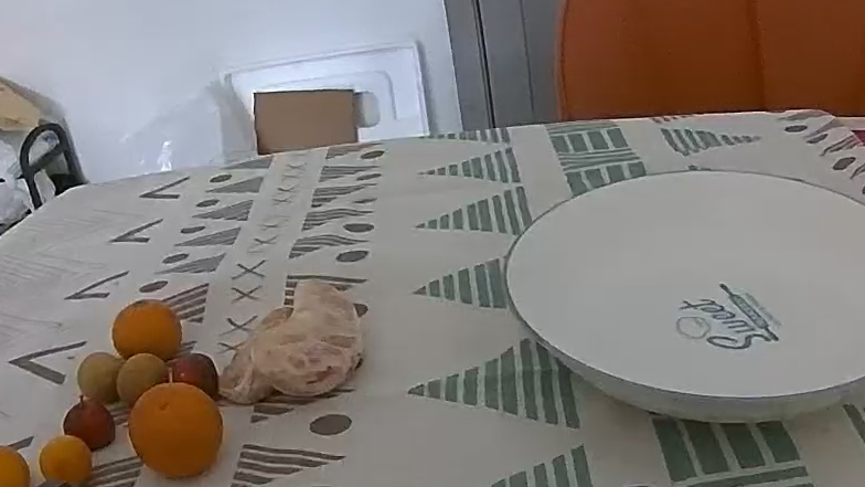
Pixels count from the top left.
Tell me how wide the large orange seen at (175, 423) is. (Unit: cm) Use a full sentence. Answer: Measured across, the large orange seen at (175, 423) comes to 4.1 cm.
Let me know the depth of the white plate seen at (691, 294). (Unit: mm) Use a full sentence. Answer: The white plate seen at (691, 294) sits 392 mm from the camera.
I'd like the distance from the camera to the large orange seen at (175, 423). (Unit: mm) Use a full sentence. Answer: From the viewpoint of this photo, the large orange seen at (175, 423) is 342 mm away.
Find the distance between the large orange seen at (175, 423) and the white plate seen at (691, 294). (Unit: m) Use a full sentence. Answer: The distance of the large orange seen at (175, 423) from the white plate seen at (691, 294) is about 0.258 m.
